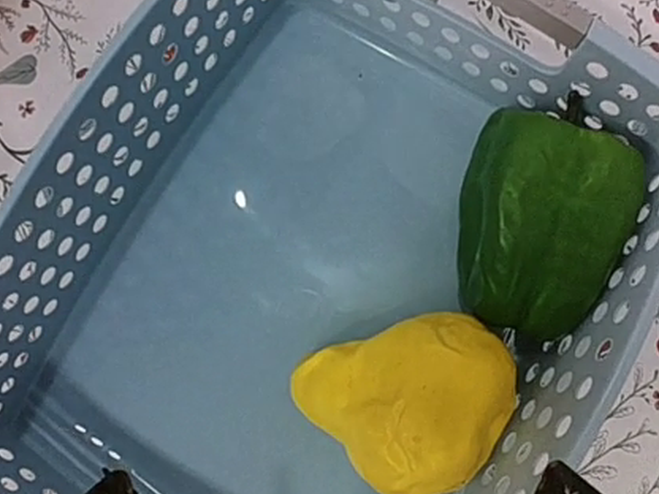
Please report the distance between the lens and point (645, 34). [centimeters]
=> Point (645, 34) sits 25.9 centimetres from the camera.
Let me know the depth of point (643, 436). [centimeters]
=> Looking through the camera, point (643, 436) is about 23.0 centimetres away.
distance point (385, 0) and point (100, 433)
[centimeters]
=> In the real scene, point (385, 0) and point (100, 433) are separated by 23.9 centimetres, point to point.
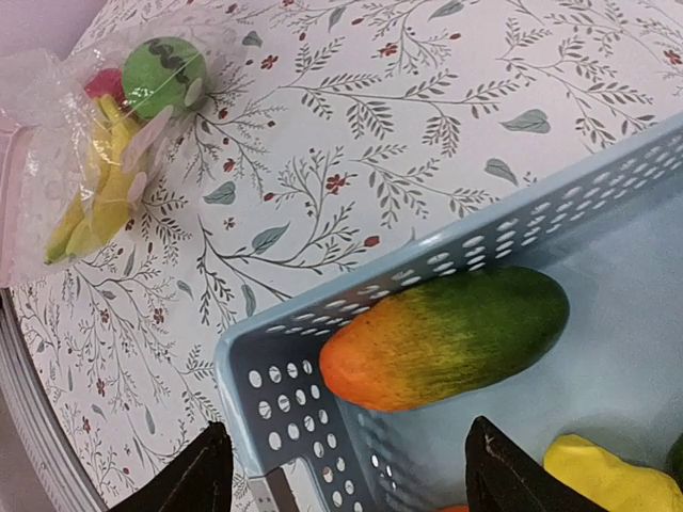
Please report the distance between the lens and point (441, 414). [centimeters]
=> Point (441, 414) sits 18.2 centimetres from the camera.
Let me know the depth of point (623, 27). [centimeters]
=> Looking through the camera, point (623, 27) is about 17.6 centimetres away.
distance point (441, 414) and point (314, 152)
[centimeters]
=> In the real scene, point (441, 414) and point (314, 152) are separated by 18.7 centimetres, point to point.
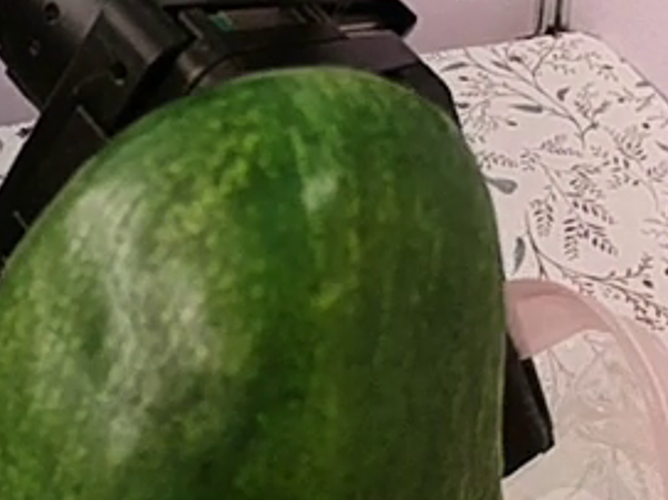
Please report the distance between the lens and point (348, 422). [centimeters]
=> Point (348, 422) sits 6.4 centimetres from the camera.
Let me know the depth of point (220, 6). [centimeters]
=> Looking through the camera, point (220, 6) is about 13.3 centimetres away.
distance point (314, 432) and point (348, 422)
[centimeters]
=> In the real scene, point (314, 432) and point (348, 422) are separated by 0.3 centimetres, point to point.
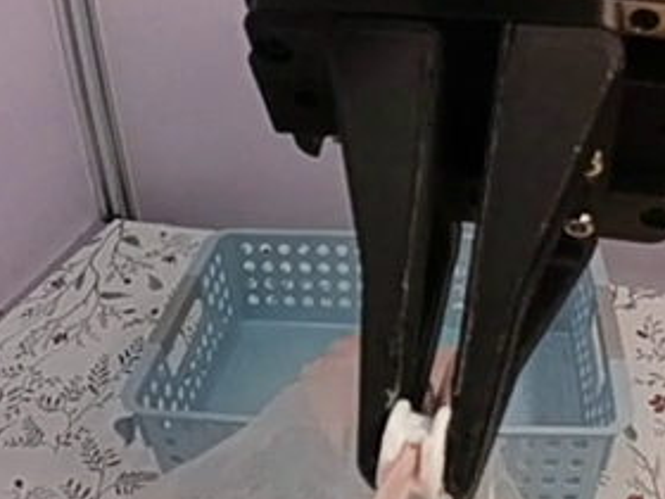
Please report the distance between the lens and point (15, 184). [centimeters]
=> Point (15, 184) sits 74.2 centimetres from the camera.
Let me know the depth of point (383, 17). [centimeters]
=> Looking through the camera, point (383, 17) is about 14.2 centimetres away.
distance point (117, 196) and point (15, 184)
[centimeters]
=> In the real scene, point (117, 196) and point (15, 184) are separated by 15.3 centimetres, point to point.
